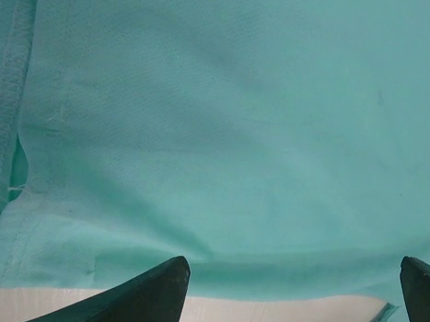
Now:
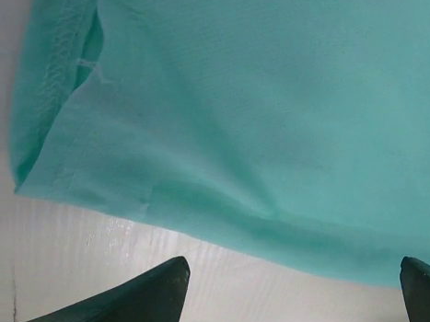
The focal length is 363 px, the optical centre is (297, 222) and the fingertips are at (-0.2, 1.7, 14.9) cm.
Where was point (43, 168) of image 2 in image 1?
out of view
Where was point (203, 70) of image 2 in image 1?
[120, 161]
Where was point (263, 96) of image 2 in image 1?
[178, 169]
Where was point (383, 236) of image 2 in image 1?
[312, 256]
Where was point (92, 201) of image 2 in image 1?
[43, 280]
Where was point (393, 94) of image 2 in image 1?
[291, 146]
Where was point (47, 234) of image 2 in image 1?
[6, 313]
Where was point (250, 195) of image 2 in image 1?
[184, 247]
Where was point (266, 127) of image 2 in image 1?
[186, 192]
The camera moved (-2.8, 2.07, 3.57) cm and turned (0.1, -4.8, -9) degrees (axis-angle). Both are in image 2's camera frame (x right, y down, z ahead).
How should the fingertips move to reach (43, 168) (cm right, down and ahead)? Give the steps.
In image 1: out of view, so can't triangulate
Depth by eye ≈ 14.7 cm
Right of the camera = (x - centre x) × depth / focal length = (43 - 297) × 14.7 / 363 = -10.3 cm
Down from the camera = (y - centre y) × depth / focal length = (168 - 222) × 14.7 / 363 = -2.2 cm
Offset = (right, down, depth) - fingertips = (-10.3, -2.2, 14.7) - (-0.2, 1.7, 14.9) = (-10.1, -3.9, -0.2) cm
Between the fingers? no
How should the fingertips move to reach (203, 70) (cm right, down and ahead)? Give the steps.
In image 1: (120, 161)
Lens distortion: small
Corrected for the turn = (120, 161) rotated by (-0.1, 4.8, 9) degrees = (167, 140)
Parallax in y = 140 - 70 = 70 px
Pixels from centre = 140 - 222 = -82 px
Depth = (focal length × move down - pixels from centre × move ahead) / parallax = (363 × 2.07 - (-82) × 3.57) / 70 = (751.41 - (-292.74)) / 70 = 1044.15 / 70 = 14.9 cm
Right of the camera = (x - centre x) × depth / focal length = (203 - 297) × 14.9 / 363 = -3.9 cm
Down from the camera = (y - centre y) × depth / focal length = (70 - 222) × 14.9 / 363 = -6.2 cm
Offset = (right, down, depth) - fingertips = (-3.9, -6.2, 14.9) - (-0.2, 1.7, 14.9) = (-3.7, -7.9, 0.0) cm
Between the fingers? no
